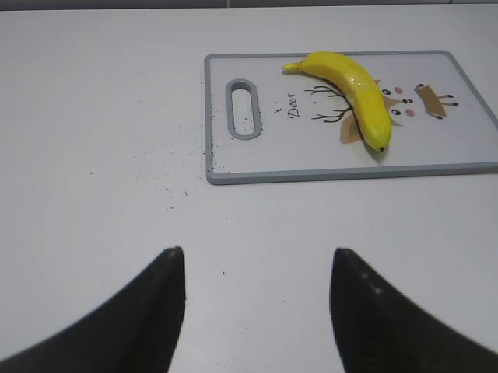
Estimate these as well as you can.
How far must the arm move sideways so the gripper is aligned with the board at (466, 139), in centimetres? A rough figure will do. 25 centimetres to the right
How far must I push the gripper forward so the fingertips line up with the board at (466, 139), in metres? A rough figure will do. 0.34 metres
